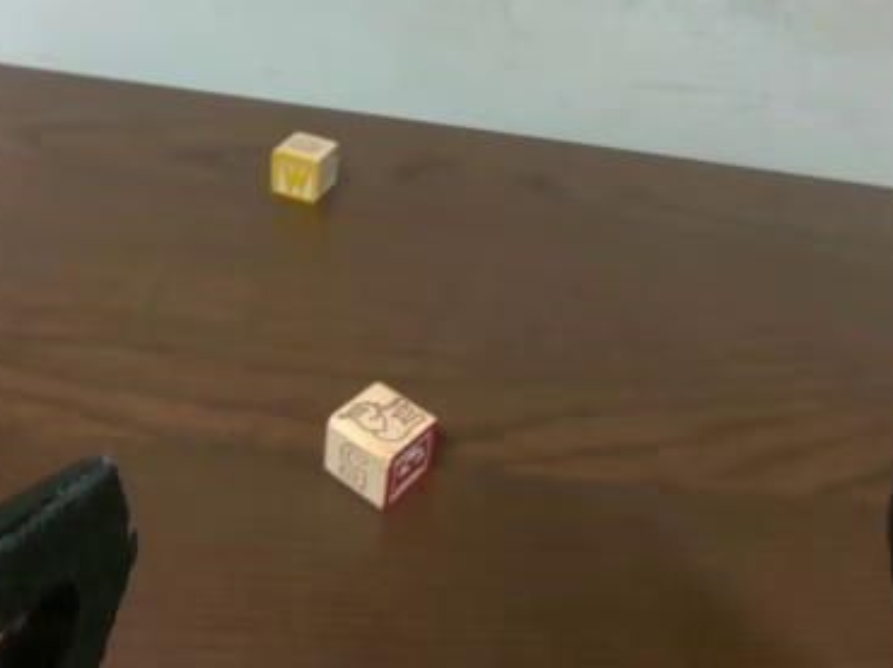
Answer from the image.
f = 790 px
[request] Depth reading at the block at (377, 459)? Roughly is fine.
[reply] 28 centimeters
[request] Could you tell me whether the block at (377, 459) would fit into a gap 6 centimeters wide? Return a boolean.
[reply] true
